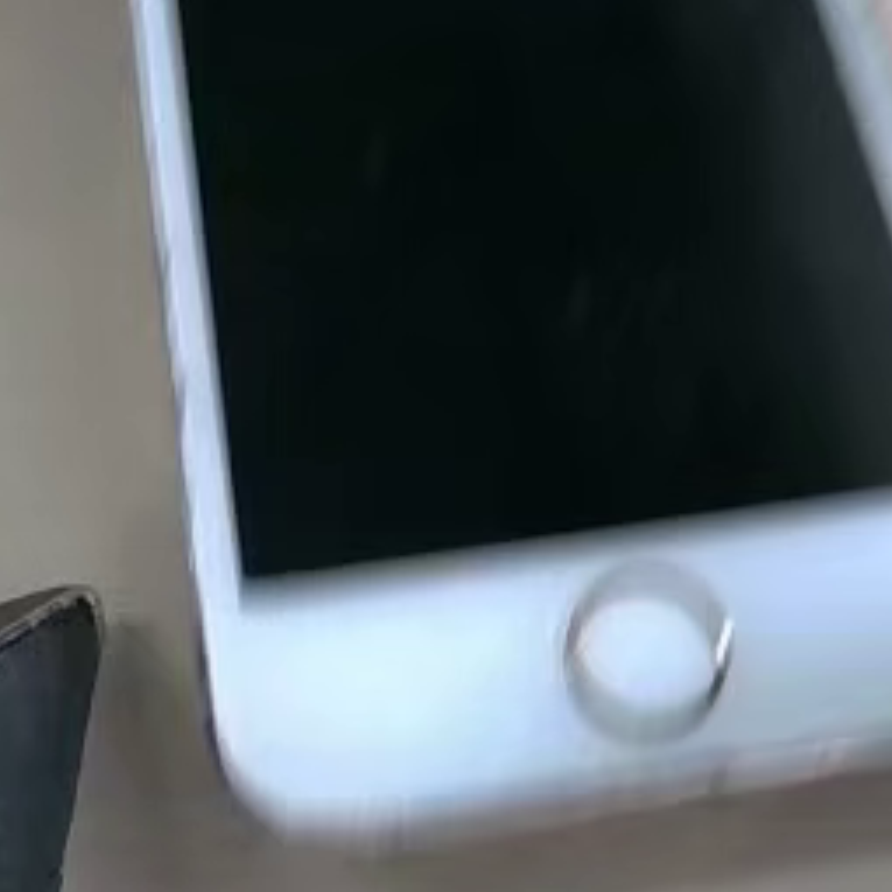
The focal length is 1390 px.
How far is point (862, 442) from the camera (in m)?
0.096
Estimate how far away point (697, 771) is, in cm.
8.8
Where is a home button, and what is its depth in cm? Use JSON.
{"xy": [652, 634], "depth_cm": 9.1}
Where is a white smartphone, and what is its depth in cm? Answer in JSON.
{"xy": [613, 463], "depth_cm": 9.5}
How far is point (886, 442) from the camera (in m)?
0.096
